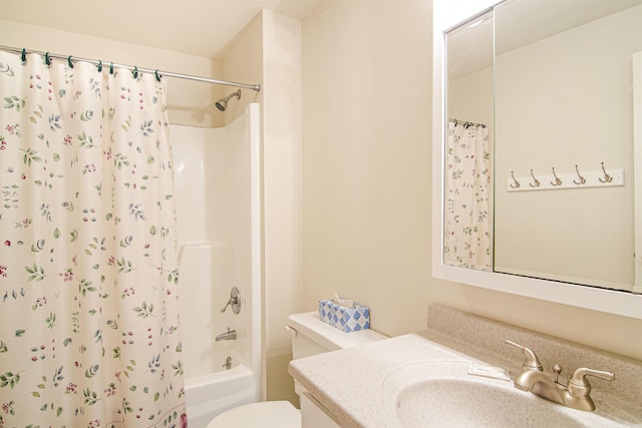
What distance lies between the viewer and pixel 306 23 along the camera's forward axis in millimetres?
1891

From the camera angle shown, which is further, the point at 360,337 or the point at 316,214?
the point at 316,214

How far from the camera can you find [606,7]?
2.43 feet

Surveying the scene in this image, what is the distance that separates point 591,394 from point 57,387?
1853 mm

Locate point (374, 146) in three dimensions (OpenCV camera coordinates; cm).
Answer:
(22, -28, 141)

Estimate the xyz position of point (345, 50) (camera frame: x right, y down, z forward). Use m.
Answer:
(0.11, -0.76, 1.58)

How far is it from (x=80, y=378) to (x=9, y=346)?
302 mm

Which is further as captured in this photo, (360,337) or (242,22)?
(242,22)

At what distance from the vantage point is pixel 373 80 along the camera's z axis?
142 cm

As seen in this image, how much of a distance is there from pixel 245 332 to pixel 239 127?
48.7 inches

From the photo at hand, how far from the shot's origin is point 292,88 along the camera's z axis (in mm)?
1912

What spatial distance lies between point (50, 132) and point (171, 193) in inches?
20.6

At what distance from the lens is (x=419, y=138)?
1.21 meters

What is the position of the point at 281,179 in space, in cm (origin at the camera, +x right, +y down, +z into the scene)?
(-22, -19, 188)

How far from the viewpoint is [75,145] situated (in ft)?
4.80

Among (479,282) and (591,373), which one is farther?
(479,282)

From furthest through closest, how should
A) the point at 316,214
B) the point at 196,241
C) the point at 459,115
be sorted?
the point at 196,241 → the point at 316,214 → the point at 459,115

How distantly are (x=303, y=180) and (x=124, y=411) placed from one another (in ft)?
4.53

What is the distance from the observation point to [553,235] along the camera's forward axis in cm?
82

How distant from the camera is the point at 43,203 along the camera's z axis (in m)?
1.40

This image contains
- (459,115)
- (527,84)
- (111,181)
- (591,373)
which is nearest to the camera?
(591,373)

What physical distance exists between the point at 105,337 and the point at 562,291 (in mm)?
1731

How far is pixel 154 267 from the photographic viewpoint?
1550mm
